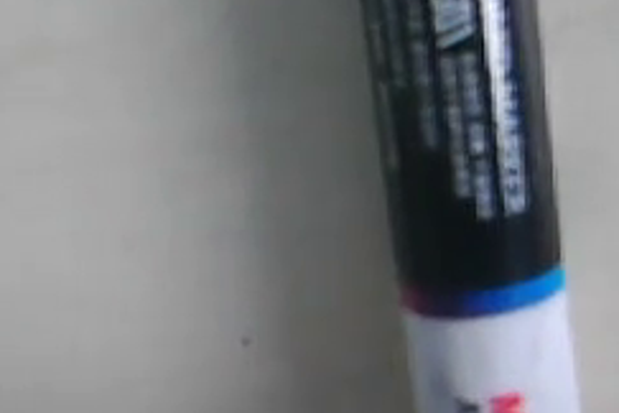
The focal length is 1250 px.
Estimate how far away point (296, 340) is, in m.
0.12
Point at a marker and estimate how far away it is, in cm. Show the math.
Position in the image: (480, 238)
Edge pixels: (401, 297), (563, 280)
Apparent size = sqrt((563 - 401)^2 + (297 - 280)^2) = 163 px
Actual size ≈ 1.3 cm
Depth = focal length * actual size / apparent size = 1250 * 1.3 / 163 = 10.0 cm
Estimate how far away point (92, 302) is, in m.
0.12
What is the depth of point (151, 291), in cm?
12.0
